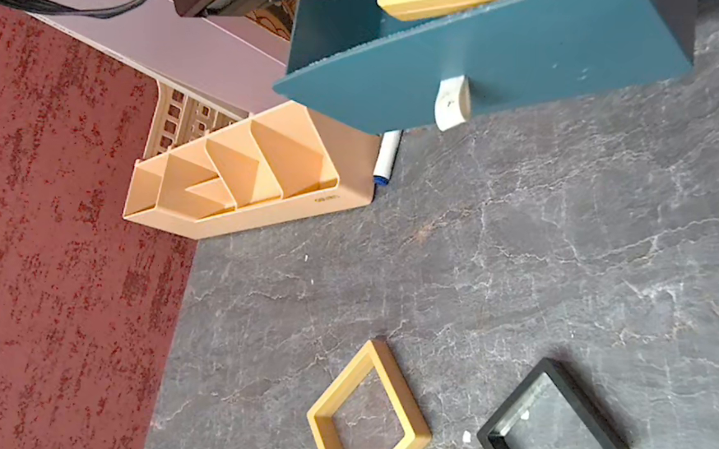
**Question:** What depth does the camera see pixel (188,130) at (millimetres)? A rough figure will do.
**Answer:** 698

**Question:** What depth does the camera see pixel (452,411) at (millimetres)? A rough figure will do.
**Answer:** 397

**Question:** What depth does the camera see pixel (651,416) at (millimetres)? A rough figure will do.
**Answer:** 295

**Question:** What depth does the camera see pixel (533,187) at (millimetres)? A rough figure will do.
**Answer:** 401

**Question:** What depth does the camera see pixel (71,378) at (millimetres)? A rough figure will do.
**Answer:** 721

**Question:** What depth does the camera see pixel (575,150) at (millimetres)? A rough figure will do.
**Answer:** 382

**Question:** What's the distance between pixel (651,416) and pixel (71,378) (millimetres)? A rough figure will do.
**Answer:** 663

